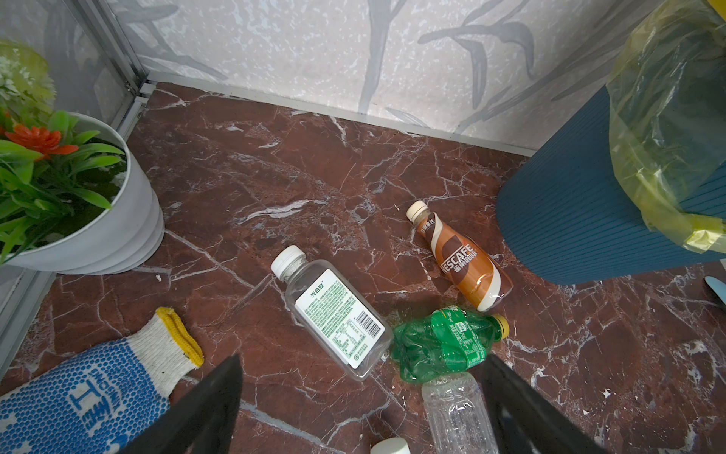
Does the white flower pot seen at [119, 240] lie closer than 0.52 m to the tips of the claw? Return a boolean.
True
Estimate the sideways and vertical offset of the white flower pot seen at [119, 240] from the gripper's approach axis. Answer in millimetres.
219 mm left, then 28 mm down.
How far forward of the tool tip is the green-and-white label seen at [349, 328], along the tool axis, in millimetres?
143 mm.
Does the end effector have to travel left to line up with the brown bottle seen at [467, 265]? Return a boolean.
False
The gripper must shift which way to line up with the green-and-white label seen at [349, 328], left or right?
Left.
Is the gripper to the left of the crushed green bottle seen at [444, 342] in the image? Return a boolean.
True
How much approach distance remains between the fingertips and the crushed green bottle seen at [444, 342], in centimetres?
15 cm.
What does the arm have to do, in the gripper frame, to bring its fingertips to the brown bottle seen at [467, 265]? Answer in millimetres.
141 mm right, then 104 mm down, then 211 mm forward.
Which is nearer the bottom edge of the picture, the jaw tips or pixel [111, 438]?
Pixel [111, 438].
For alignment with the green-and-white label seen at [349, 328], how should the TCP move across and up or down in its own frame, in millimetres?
11 mm left, then 134 mm down.
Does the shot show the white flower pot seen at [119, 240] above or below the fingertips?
Above.
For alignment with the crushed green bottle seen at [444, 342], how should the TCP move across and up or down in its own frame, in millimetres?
101 mm right, then 162 mm down.
